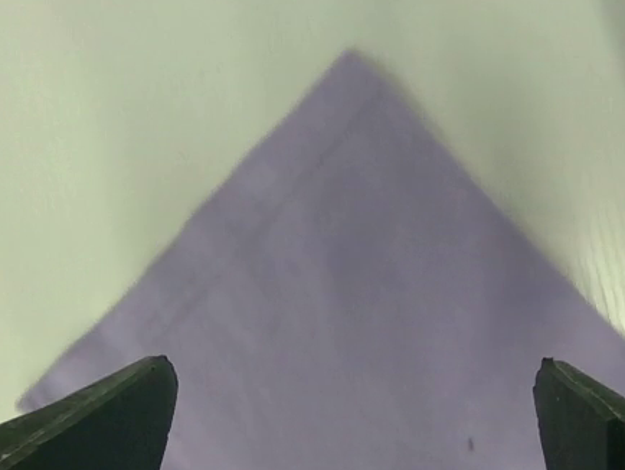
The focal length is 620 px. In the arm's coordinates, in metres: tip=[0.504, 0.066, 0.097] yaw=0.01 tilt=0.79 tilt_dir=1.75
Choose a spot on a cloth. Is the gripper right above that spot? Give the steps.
Cloth: pixel (353, 307)
Going straight down, the gripper lands at: (392, 329)
Offset right in the picture ≈ -0.014 m
Offset up in the picture ≈ 0.008 m
Picture right, in the arm's axes = (cos(yaw), sin(yaw)) = (cos(0.01), sin(0.01)) = (1.000, 0.010)
Picture up, in the arm's axes = (-sin(yaw), cos(yaw)) = (-0.010, 1.000)
Move = offset right × picture right + offset up × picture up = -0.014 × (1.000, 0.010) + 0.008 × (-0.010, 1.000) = (-0.014, 0.008) m
Goal = tip + move = (0.504, 0.066) + (-0.014, 0.008) = (0.490, 0.074) m
Length of the move = √((-0.014)² + 0.008²) = 0.016 m
Lined up (within 0.02 m)? 0.016 < 0.02, so yes
